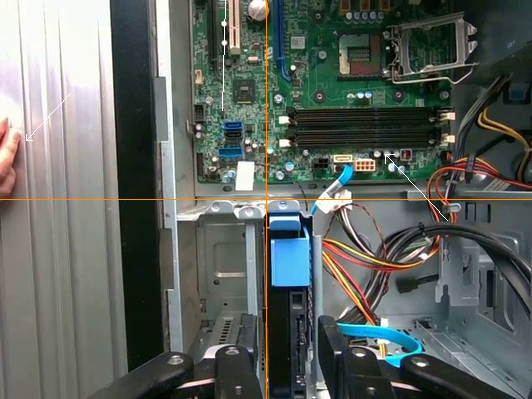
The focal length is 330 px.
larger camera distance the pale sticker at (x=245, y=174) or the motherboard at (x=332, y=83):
the motherboard
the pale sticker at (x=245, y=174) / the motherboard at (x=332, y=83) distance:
13 centimeters
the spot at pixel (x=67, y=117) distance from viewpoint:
34 centimeters
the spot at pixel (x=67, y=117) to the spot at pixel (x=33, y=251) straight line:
15 centimeters
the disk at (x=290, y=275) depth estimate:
18 centimeters
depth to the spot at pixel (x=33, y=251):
34 centimeters
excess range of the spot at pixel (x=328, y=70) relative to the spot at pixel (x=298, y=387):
12 centimeters
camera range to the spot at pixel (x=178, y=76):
27 centimeters
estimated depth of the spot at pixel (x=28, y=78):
33 centimeters
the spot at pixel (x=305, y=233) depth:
18 centimeters
